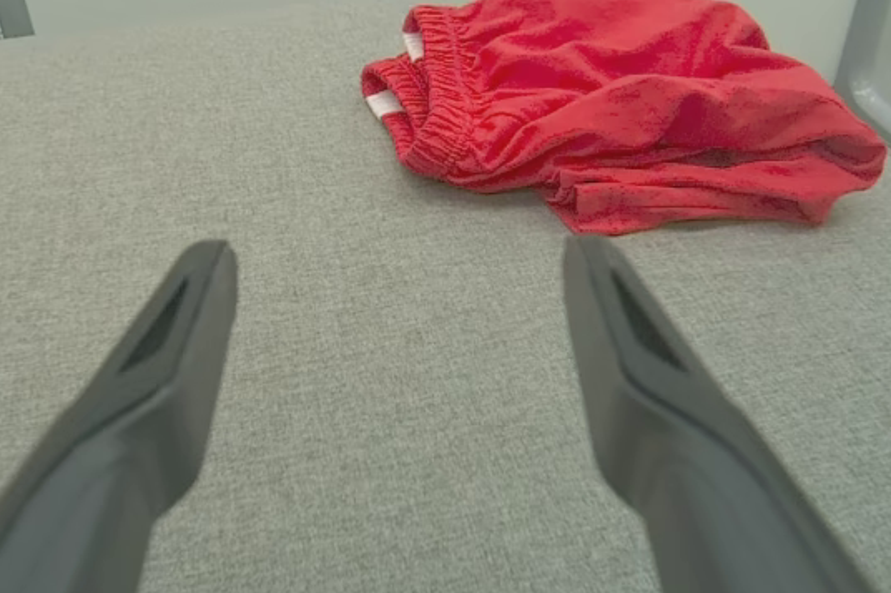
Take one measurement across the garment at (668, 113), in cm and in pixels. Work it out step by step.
Physical span ≈ 19.3 cm
Edge pixels: (371, 109), (853, 116)
Apparent span = sqrt((853 - 371)^2 + (116 - 109)^2) = 482 px
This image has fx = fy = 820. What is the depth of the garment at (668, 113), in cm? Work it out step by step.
Distance = focal length * physical span / apparent span = 820 * 19.3 / 482 = 32.8 cm
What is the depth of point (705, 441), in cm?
7.8
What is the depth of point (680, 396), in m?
0.082
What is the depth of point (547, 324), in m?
0.268
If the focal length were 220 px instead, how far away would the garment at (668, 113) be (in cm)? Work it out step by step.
Distance = focal length * physical span / apparent span = 220 * 19.3 / 482 = 8.8 cm
